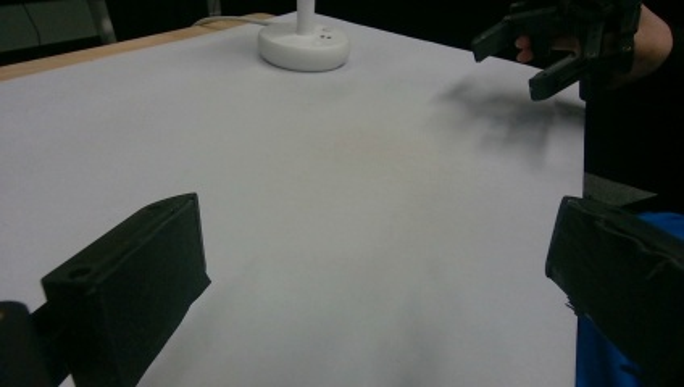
Camera distance of the spot at pixel (323, 31)? (Unit: centimeters) Digits only.

45.8

Please report the distance between the lens and the spot at pixel (120, 163). (Unit: centimeters) Digits only.

25.1

What's the camera's distance to the spot at pixel (439, 245)? (Unit: centimeters) Digits only.

21.7

